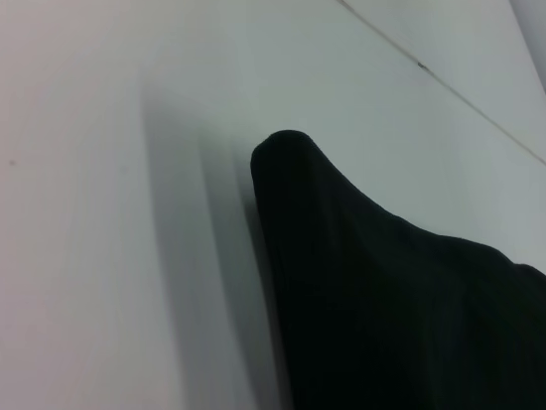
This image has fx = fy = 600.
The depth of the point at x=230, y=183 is 22.7 centimetres.
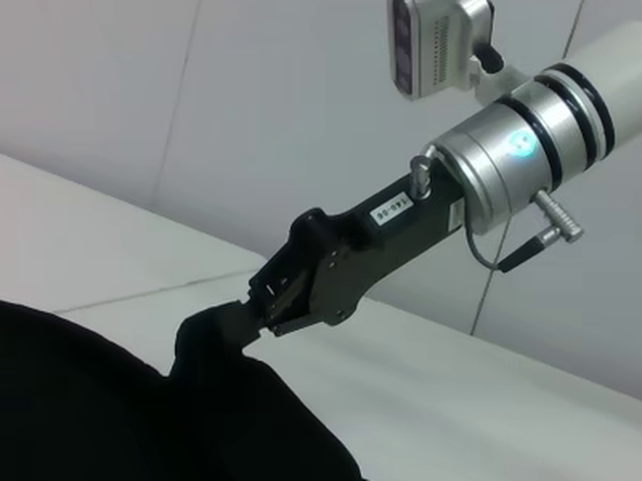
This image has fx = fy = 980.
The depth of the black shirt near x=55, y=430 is 47.3 centimetres.
